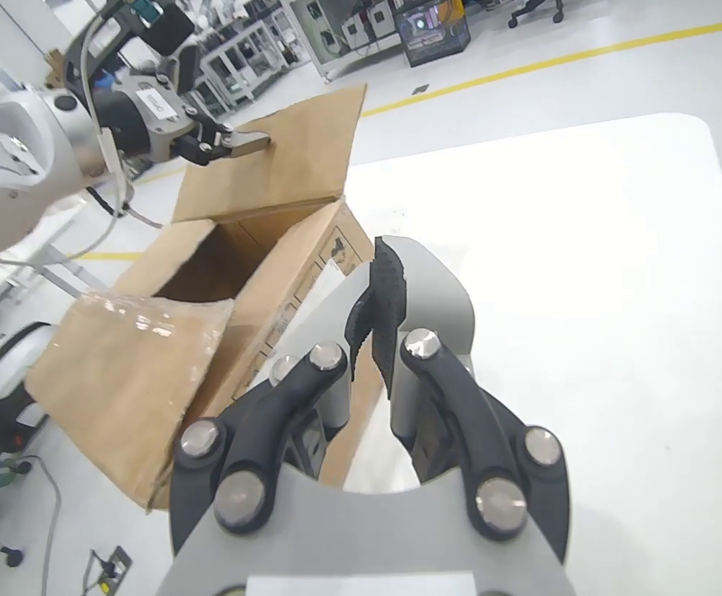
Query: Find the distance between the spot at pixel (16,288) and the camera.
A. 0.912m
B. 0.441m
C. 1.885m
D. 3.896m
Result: D
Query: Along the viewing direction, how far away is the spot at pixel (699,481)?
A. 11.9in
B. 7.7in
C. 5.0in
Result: B
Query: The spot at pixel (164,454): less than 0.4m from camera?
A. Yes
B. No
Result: A
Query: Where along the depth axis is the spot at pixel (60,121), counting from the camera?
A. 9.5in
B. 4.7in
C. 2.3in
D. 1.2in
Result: A
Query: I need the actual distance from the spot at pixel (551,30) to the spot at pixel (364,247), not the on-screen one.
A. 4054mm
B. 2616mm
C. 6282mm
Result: B
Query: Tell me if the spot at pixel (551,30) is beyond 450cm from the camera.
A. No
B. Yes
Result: A
